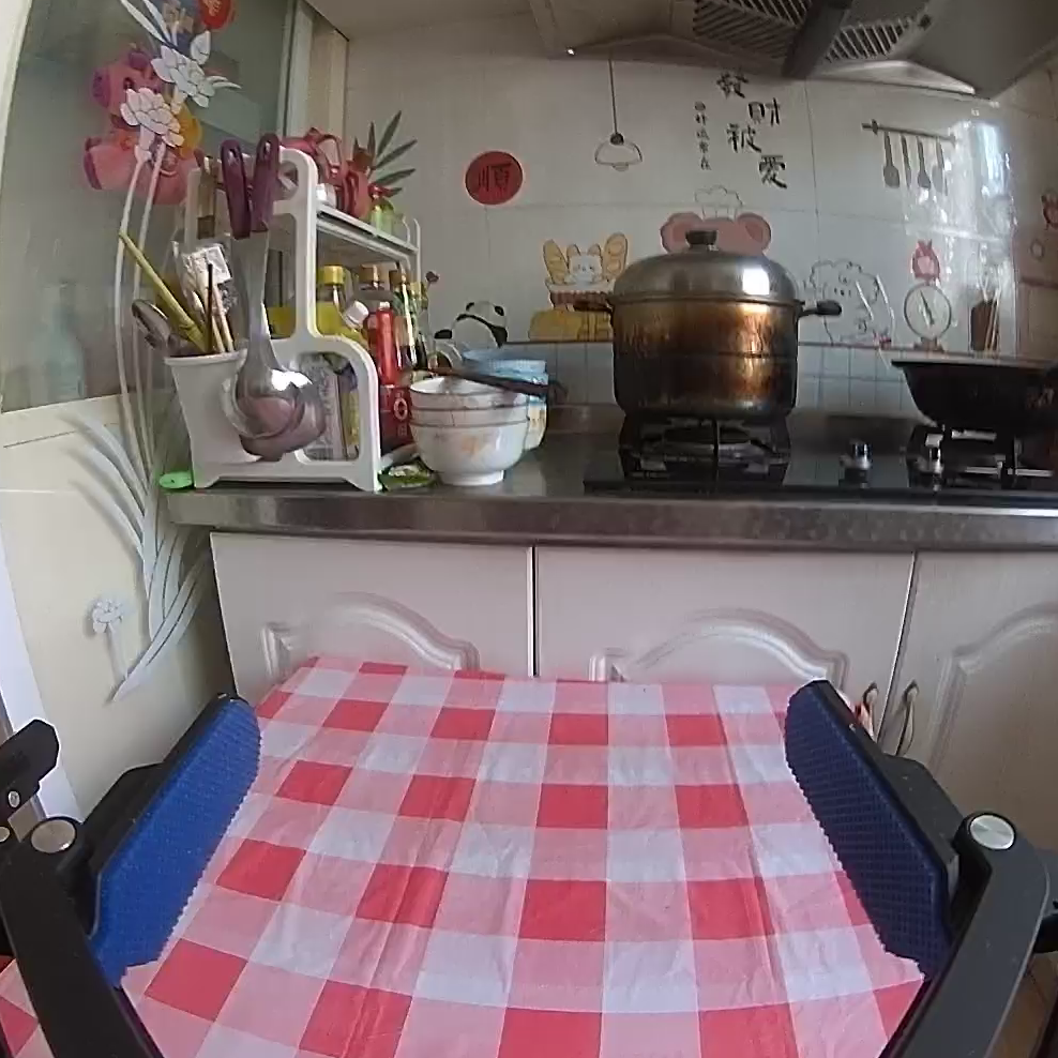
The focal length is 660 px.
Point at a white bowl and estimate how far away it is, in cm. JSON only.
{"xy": [467, 455], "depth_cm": 67.0}
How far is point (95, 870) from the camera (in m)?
0.061
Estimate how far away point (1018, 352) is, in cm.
96.3
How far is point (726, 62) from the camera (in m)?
0.938
